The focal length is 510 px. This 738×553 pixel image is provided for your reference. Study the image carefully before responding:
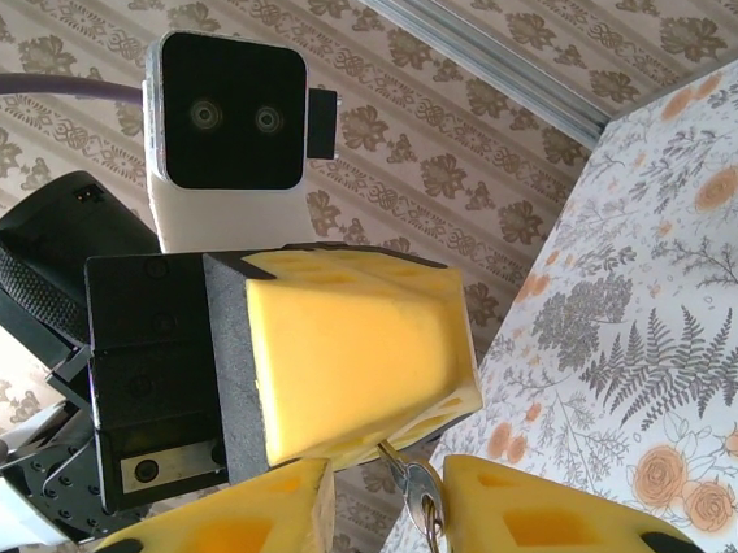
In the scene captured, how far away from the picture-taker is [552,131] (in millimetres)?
768

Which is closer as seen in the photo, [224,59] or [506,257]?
[224,59]

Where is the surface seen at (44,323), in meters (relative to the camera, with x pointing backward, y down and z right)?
(-0.198, 0.018, -0.126)

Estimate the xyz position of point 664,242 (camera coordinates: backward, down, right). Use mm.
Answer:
(-433, -30, 257)

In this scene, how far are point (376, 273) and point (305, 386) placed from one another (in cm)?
3.0

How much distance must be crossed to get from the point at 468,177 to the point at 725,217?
41.1cm

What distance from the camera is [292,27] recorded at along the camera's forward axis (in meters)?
0.724

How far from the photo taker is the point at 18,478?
0.234 metres

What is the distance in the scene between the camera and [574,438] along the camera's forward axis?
40.7 centimetres

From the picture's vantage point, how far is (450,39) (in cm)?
72.9

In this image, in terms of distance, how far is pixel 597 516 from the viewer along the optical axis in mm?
66

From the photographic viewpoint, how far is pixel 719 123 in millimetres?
446

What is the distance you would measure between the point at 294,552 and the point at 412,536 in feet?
1.946

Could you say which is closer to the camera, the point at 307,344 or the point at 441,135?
the point at 307,344

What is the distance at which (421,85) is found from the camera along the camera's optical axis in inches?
29.33

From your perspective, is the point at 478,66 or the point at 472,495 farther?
the point at 478,66

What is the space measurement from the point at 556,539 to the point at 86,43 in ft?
2.710
